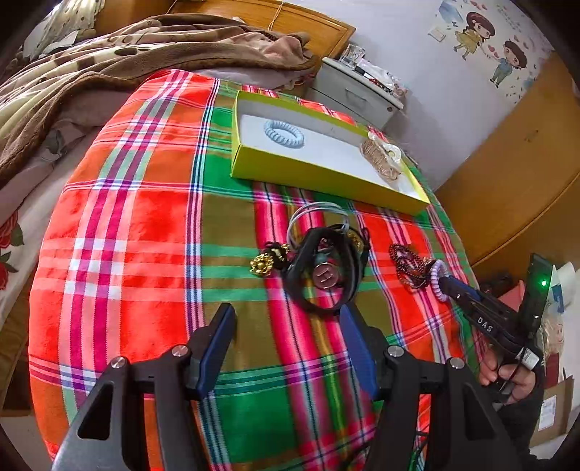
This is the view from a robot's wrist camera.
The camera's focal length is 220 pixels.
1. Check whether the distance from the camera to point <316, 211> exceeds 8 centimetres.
yes
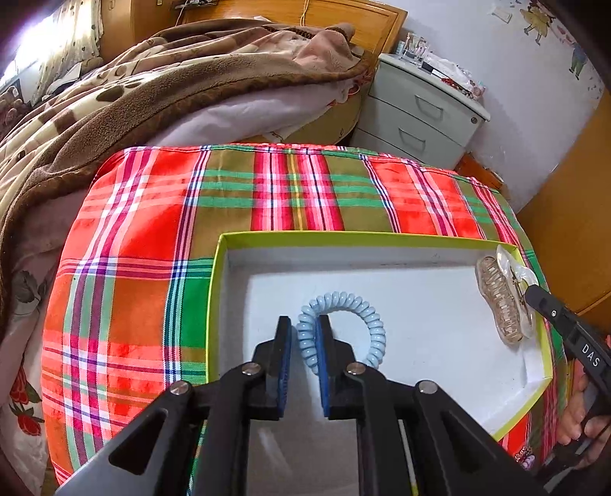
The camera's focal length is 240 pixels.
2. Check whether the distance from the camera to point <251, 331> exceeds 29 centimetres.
no
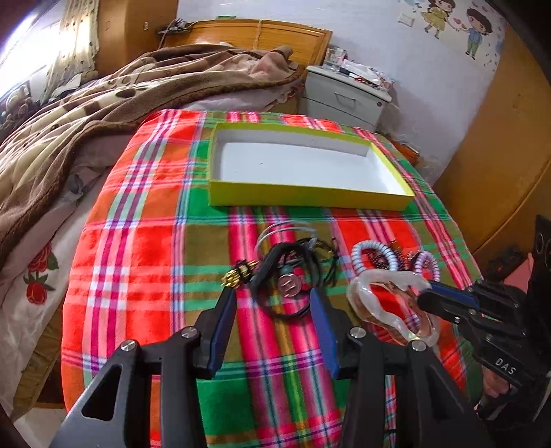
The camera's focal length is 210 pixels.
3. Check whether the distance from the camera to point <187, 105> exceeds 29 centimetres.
yes
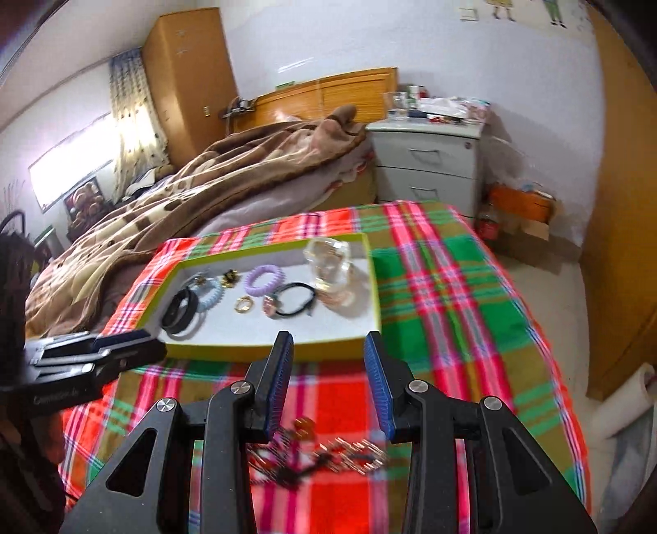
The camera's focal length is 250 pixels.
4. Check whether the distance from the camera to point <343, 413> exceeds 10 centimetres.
yes
